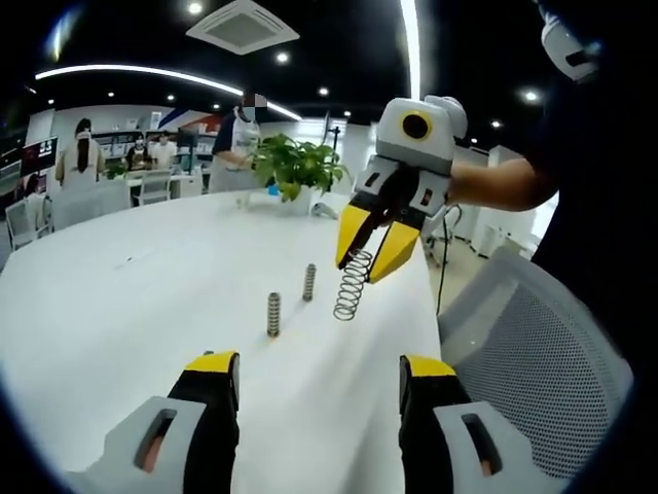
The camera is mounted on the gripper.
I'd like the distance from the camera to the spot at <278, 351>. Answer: approximately 0.224 meters
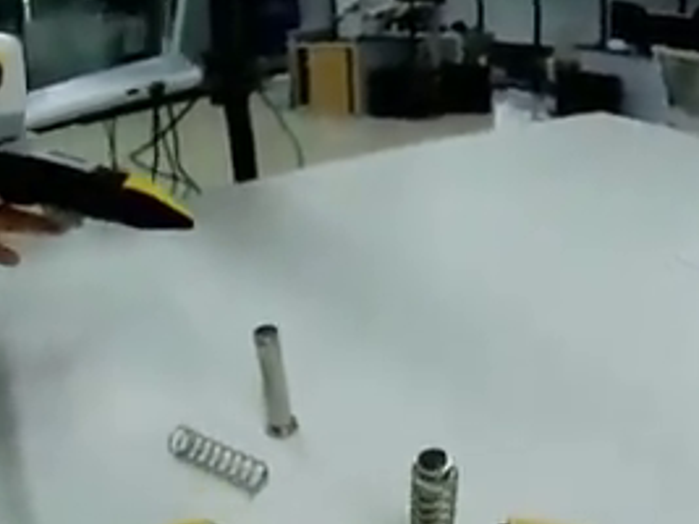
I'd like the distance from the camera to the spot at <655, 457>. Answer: approximately 0.224 meters
